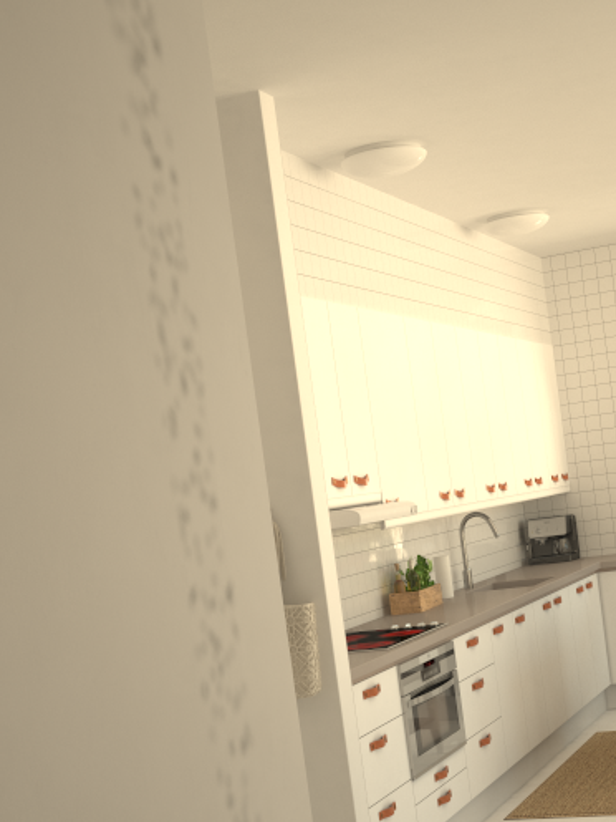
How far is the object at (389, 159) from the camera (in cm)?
596.1
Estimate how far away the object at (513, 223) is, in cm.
787.4
